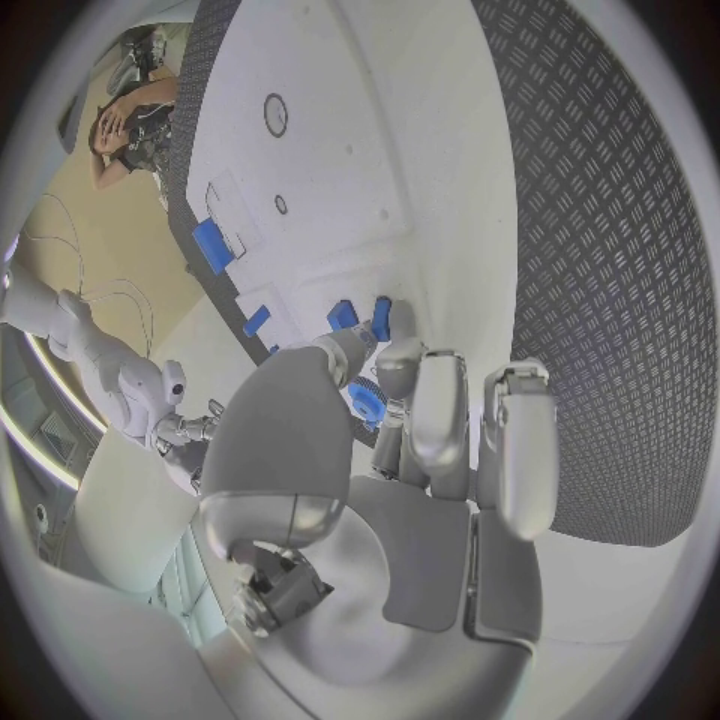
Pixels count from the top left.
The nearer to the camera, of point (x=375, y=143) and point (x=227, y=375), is point (x=375, y=143).
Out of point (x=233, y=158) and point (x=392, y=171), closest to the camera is point (x=392, y=171).
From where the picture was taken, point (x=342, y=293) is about 14.8 cm away.
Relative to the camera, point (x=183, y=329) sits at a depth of 115.7 cm.
